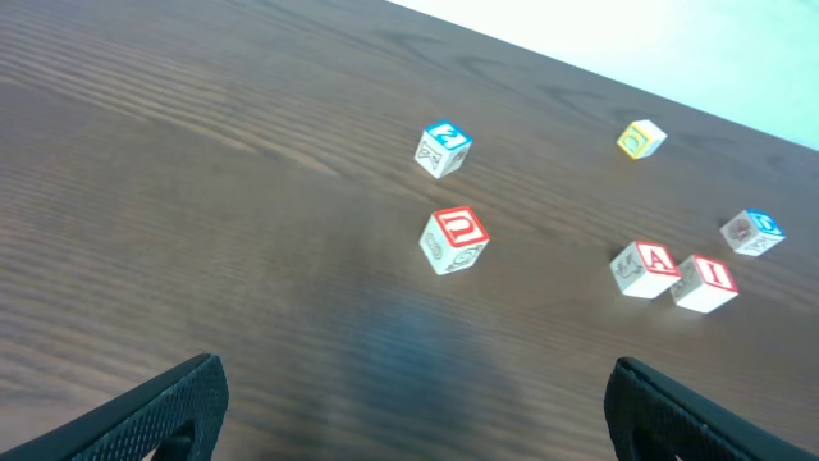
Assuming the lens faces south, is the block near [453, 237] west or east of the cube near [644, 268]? East.
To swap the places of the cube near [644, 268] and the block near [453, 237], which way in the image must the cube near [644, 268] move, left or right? Left.
